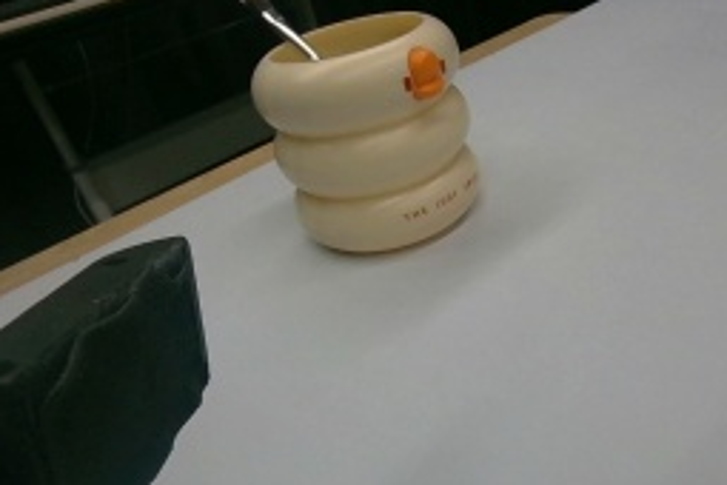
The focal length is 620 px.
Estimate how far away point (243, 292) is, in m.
0.318
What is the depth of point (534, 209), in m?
0.327
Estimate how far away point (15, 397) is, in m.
0.061
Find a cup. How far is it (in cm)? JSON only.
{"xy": [363, 109], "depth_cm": 27.0}
